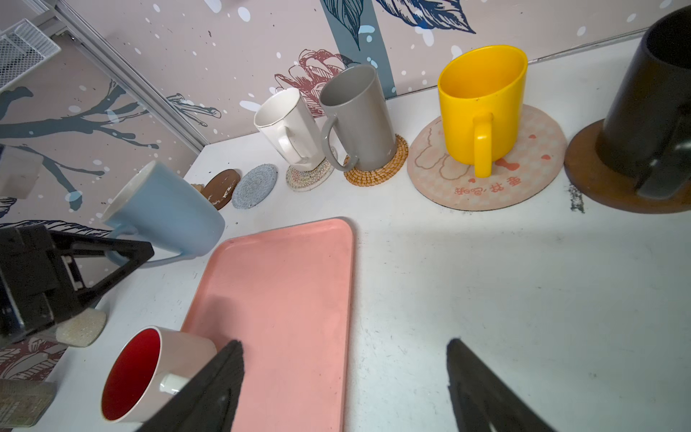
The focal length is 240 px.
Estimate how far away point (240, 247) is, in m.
0.416
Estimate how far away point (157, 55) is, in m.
0.572
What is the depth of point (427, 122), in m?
0.387
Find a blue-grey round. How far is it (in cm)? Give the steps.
Pixel: (254, 185)
Edge pixels: (234, 207), (275, 166)
Size in the image = √((275 − 234)² + (207 − 166)²) = 58 px
Physical size ≈ 11.3 cm
Depth = focal length × physical size / size in the image = 240 × 11.3 / 58 = 46.8 cm
